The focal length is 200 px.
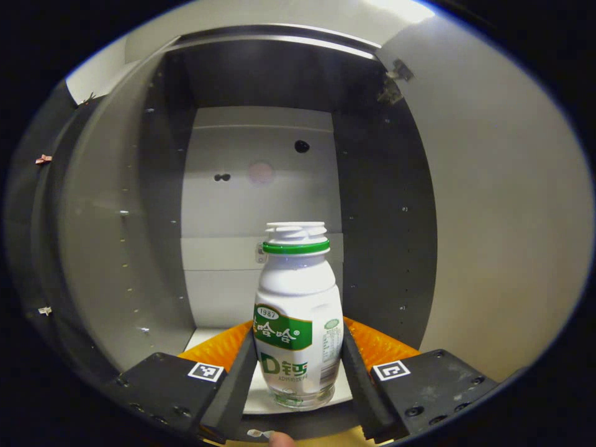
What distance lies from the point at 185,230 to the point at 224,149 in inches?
8.40

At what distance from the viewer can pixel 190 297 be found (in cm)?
34.7

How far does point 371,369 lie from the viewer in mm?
69

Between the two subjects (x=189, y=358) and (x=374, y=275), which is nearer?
(x=189, y=358)

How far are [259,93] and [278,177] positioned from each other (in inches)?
9.24

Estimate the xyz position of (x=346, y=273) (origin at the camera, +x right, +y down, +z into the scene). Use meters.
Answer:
(0.109, 0.127, 0.423)

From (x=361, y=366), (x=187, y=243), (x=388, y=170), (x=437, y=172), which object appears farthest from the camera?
(x=187, y=243)

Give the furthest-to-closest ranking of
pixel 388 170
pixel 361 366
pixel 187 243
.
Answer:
pixel 187 243
pixel 388 170
pixel 361 366

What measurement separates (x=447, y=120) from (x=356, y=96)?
0.261 m

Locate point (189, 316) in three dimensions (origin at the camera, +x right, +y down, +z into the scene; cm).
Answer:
(-22.2, 21.7, 32.2)

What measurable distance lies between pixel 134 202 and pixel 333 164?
1.375 ft

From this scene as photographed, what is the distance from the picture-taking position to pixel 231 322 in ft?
1.210

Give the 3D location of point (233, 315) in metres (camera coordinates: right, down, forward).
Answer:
(-0.139, 0.225, 0.372)

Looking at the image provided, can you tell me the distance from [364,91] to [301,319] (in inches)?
16.87

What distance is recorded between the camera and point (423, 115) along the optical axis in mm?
181

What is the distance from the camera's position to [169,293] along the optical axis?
0.258 m

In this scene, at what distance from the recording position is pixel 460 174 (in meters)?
0.151

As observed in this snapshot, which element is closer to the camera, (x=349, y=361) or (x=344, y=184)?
(x=349, y=361)

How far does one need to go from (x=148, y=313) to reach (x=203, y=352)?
17.0 centimetres

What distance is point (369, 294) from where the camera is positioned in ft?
1.102

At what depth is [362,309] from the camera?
356mm

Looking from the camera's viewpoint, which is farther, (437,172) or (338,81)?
(338,81)

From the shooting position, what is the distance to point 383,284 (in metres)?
0.296
